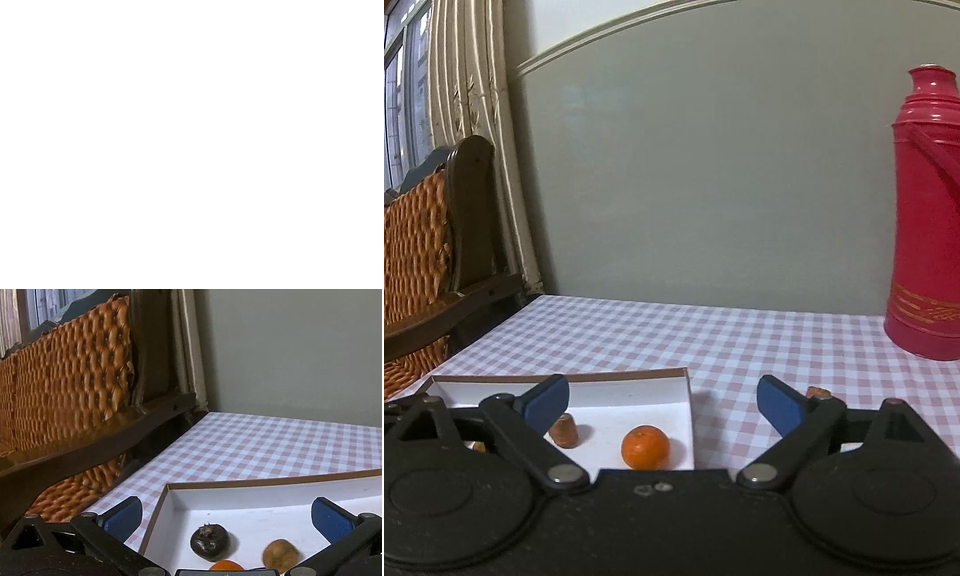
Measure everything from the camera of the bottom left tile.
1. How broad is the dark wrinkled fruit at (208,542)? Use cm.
~4.4 centimeters
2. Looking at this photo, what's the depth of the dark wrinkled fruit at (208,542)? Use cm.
~25.0 centimeters
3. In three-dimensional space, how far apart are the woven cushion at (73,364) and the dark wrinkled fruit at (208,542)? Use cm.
~69.3 centimeters
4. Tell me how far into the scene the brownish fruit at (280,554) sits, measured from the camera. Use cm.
~22.8 centimeters
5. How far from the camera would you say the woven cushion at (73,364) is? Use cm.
~66.5 centimeters
